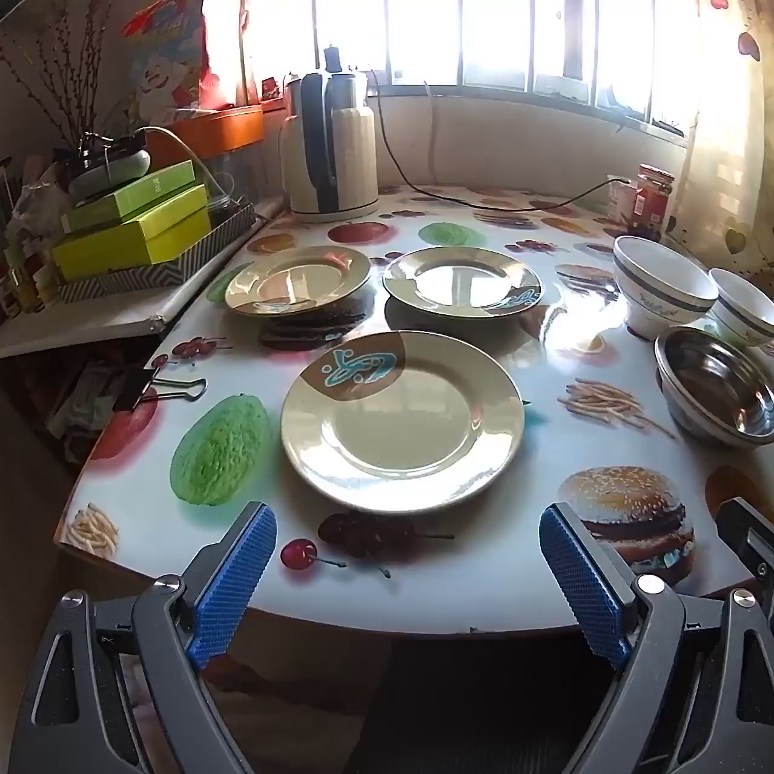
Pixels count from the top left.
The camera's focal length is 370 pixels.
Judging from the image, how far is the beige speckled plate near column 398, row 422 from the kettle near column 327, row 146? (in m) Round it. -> About 0.38 m apart.
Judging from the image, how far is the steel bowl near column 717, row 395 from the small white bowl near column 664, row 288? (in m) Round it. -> About 0.10 m apart.
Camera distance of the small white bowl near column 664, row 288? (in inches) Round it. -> Roughly 9 in.
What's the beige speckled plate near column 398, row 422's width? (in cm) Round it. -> About 15 cm.
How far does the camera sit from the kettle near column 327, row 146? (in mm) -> The camera is 377 mm from the kettle near column 327, row 146.
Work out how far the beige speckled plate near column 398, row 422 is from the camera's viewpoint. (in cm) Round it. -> The depth is 23 cm.
